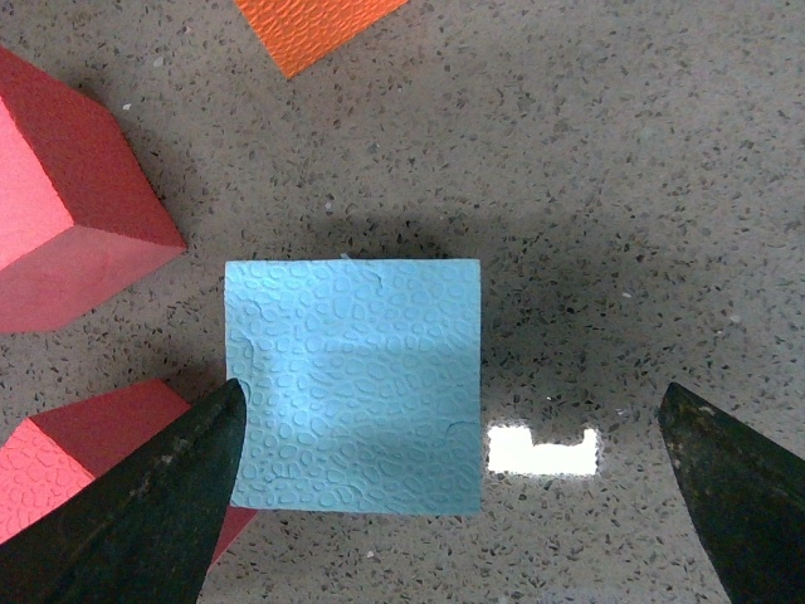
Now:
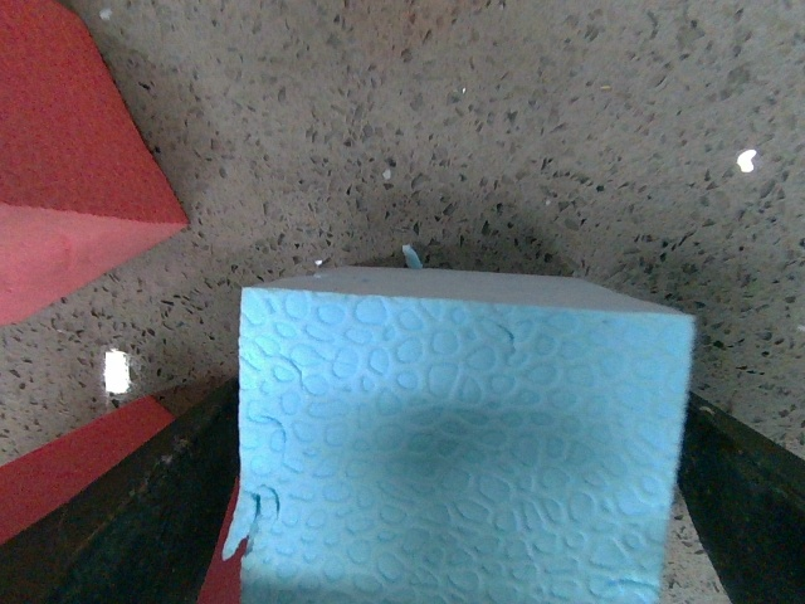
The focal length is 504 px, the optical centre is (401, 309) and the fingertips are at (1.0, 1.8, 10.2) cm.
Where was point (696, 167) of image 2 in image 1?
[540, 188]
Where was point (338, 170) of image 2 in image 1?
[294, 204]
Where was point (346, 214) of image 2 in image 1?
[300, 235]
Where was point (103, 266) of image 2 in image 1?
[125, 281]
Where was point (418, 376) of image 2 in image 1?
[328, 305]
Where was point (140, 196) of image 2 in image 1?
[154, 227]
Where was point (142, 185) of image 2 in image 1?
[155, 220]
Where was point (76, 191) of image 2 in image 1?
[114, 222]
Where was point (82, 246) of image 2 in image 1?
[115, 262]
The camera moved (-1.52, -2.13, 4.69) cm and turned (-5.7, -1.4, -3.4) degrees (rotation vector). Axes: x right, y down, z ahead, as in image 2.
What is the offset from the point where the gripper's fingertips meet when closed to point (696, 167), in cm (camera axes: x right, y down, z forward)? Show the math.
Match in image 1: (540, 188)
Lens distortion: small
With the camera's turn undone = (540, 188) rotated by (5.7, 1.4, 3.4) degrees = (566, 142)
Parallax in x = 566 − 696 = -130 px
Pixels from centre = 566 − 401 = 165 px
Depth = (focal length × move right − pixels from centre × move ahead) ÷ parallax = (504 × (-1.52) − 165 × 4.69) ÷ (-130) = (-766.08 − 773.85) ÷ (-130) = -1539.93 ÷ (-130) = 11.8 cm
Right of the camera = (x − centre x) × depth ÷ focal length = (696 − 401) × 11.8 ÷ 504 = 6.9 cm
Down from the camera = (y − centre y) × depth ÷ focal length = (167 − 309) × 11.8 ÷ 504 = -3.3 cm
From the fingertips = (right, down, depth) − fingertips = (6.9, -3.3, 11.8) − (1.0, 1.8, 10.2) = (5.9, -5.1, 1.6) cm
Would the fingertips close on that exact spot? no
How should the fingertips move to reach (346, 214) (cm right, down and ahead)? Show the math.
Match in image 1: (300, 235)
Lens distortion: small
With the camera's turn undone = (300, 235) rotated by (5.7, 1.4, 3.4) degrees = (317, 178)
Parallax in y = 178 − 214 = -36 px
Pixels from centre = 178 − 309 = -131 px
Depth = (focal length × move down − pixels from centre × move ahead) ÷ parallax = (504 × (-2.13) − (-131) × 4.69) ÷ (-36) = (-1073.52 − (-614.39)) ÷ (-36) = -459.13 ÷ (-36) = 12.8 cm
Right of the camera = (x − centre x) × depth ÷ focal length = (346 − 401) × 12.8 ÷ 504 = -1.4 cm
Down from the camera = (y − centre y) × depth ÷ focal length = (214 − 309) × 12.8 ÷ 504 = -2.4 cm
From the fingertips = (right, down, depth) − fingertips = (-1.4, -2.4, 12.8) − (1.0, 1.8, 10.2) = (-2.4, -4.2, 2.6) cm
Would the fingertips close on that exact spot? no
